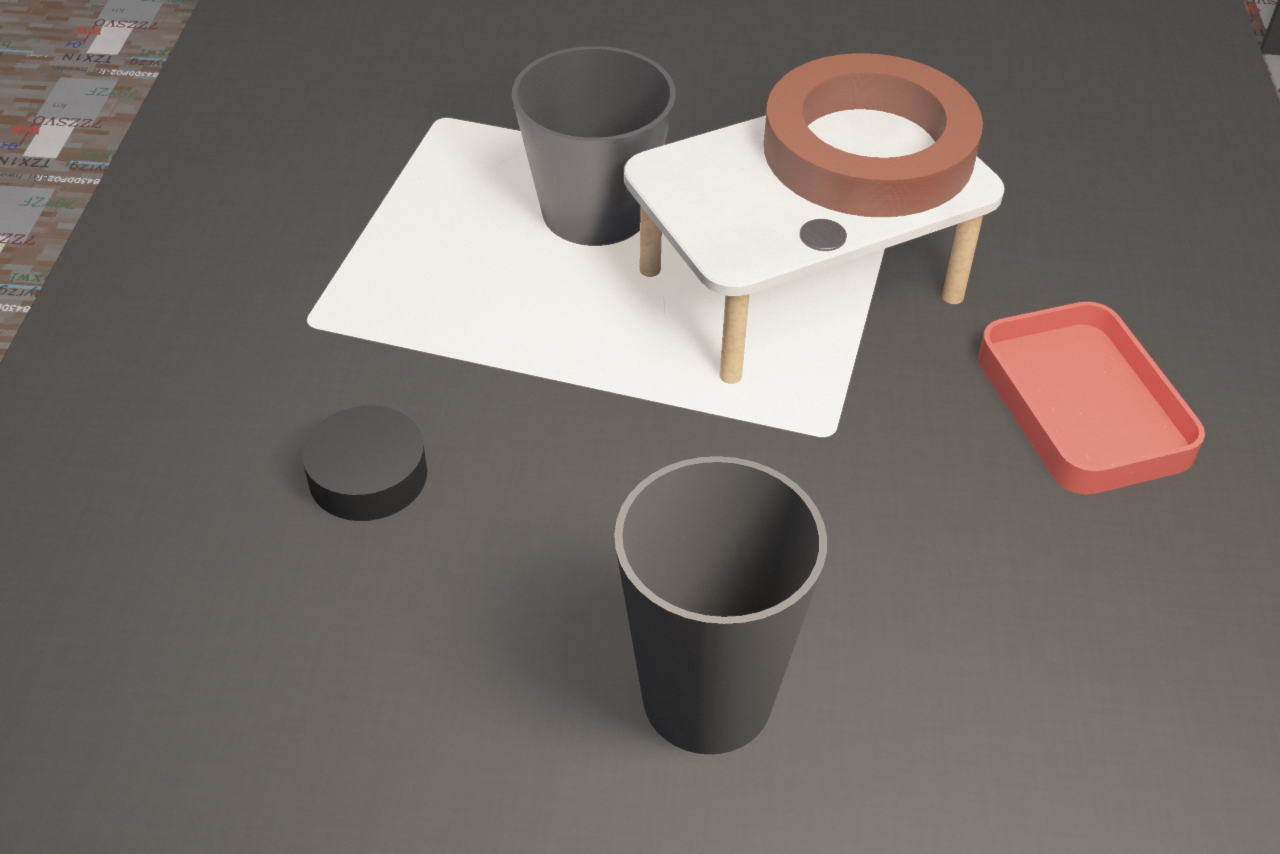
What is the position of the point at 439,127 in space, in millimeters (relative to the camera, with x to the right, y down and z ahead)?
(-127, -190, 920)

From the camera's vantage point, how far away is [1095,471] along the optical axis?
0.71 meters

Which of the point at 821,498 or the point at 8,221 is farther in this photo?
the point at 8,221

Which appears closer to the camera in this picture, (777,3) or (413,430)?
(413,430)

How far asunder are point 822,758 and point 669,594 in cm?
9.5

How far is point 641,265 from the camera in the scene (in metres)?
0.82

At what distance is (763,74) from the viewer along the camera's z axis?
96.4 cm

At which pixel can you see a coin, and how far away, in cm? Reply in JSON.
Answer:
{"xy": [823, 234], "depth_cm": 73.2}

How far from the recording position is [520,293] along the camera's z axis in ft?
2.67

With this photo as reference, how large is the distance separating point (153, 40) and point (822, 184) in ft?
5.32

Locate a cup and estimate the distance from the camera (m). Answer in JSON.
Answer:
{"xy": [590, 109], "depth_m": 0.854}

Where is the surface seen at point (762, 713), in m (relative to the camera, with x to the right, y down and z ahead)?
(0.051, 0.119, 0.606)

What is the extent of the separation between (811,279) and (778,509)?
0.894 ft

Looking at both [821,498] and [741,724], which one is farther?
[821,498]

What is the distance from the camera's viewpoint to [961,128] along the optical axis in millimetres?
757

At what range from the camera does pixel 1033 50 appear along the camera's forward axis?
38.86 inches

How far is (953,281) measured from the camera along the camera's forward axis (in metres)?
0.80

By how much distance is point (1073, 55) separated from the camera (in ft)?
3.23

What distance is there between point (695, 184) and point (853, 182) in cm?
8.4
